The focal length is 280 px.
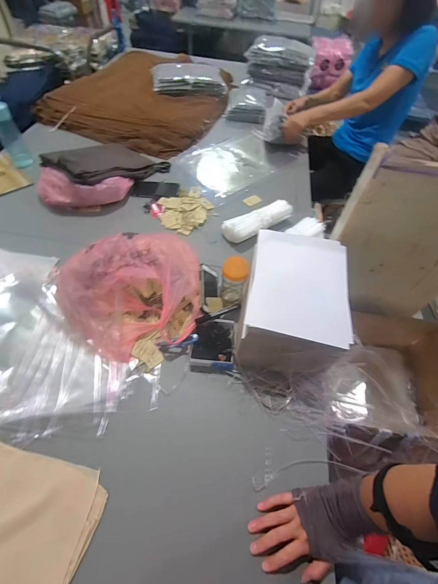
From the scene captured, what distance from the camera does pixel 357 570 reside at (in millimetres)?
489

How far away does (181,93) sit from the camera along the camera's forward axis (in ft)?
4.331

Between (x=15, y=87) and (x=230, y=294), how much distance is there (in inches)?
59.42

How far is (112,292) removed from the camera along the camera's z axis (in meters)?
0.649

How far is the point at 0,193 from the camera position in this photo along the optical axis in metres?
0.942

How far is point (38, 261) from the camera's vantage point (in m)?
0.784

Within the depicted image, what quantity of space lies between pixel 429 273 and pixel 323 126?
1431 mm

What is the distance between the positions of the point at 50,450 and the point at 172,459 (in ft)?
0.732

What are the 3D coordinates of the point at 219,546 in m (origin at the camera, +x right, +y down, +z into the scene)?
(0.000, 0.439, 0.485)

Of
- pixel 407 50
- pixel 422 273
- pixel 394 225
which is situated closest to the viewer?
pixel 394 225

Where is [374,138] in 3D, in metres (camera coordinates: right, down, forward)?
(0.661, -0.654, 1.197)

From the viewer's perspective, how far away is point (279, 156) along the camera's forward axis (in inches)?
46.93

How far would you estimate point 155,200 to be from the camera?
960 mm

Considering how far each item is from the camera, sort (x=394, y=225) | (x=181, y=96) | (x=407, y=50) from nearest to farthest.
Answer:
(x=394, y=225) < (x=407, y=50) < (x=181, y=96)

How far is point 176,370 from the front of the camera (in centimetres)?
63.4

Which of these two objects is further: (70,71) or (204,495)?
(70,71)

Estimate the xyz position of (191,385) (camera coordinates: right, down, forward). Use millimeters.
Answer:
(-60, 205, 616)

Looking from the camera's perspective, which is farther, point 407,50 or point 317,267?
point 407,50

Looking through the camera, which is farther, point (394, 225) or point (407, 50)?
point (407, 50)

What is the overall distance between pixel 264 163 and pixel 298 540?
1175 millimetres

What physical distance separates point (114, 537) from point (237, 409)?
0.973 feet

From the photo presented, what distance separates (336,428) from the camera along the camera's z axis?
59.0 centimetres

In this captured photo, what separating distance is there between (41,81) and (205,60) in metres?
0.869
